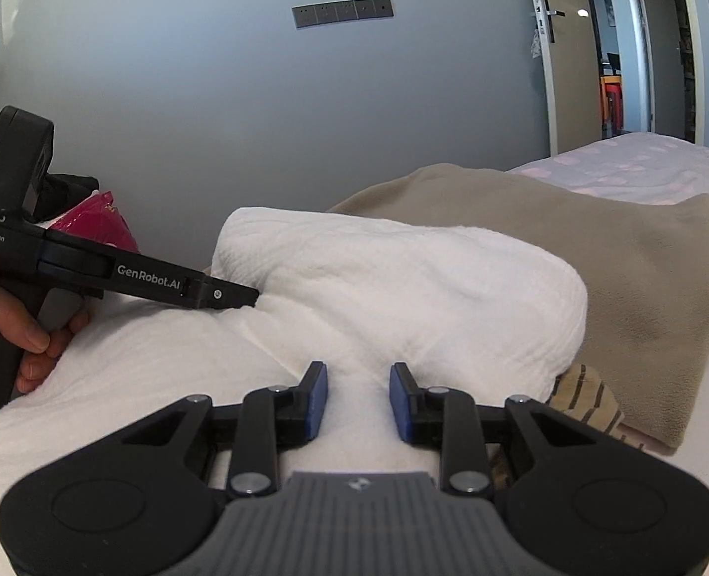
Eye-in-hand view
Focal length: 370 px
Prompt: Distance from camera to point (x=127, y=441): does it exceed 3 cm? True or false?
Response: true

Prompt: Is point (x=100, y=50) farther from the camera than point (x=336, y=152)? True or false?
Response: false

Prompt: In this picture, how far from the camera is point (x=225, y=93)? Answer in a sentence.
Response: Its depth is about 111.4 cm.

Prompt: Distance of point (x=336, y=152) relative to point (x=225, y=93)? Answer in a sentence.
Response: That's roughly 48.5 cm.

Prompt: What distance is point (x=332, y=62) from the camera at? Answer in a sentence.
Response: It's 122.3 cm away.

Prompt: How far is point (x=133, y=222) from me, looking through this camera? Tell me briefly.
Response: Somewhere near 114.8 cm.

